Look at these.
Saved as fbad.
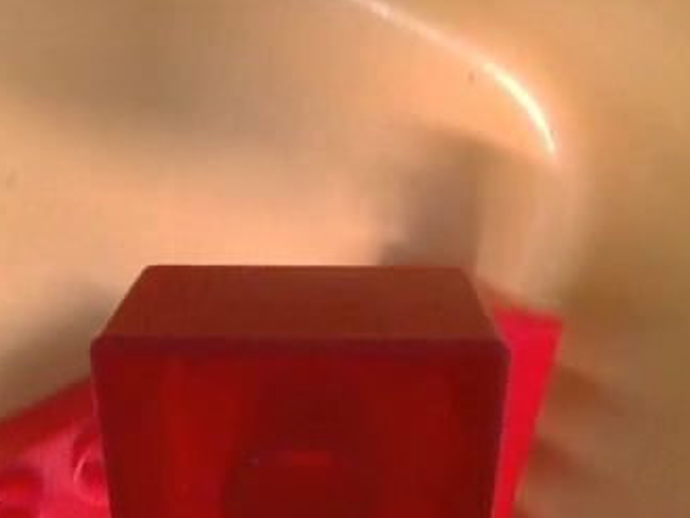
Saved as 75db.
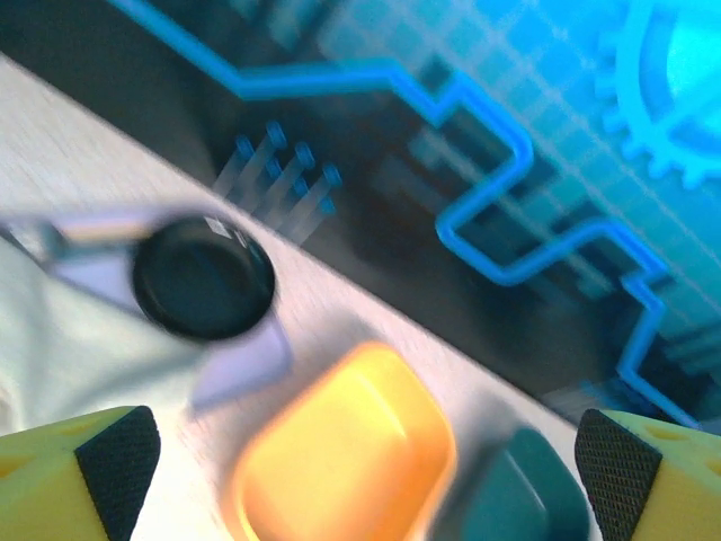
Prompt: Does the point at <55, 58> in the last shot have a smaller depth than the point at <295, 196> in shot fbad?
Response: No.

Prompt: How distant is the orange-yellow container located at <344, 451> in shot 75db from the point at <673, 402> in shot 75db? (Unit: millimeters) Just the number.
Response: 541

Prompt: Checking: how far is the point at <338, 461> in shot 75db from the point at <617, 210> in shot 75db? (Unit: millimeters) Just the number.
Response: 397

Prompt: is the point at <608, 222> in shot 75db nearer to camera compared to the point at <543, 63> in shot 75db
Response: No.

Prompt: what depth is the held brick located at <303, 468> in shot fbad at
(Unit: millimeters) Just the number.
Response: 66

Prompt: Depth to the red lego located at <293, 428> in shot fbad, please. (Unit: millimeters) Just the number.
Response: 65

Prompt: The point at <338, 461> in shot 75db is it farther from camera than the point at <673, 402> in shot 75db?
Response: No.

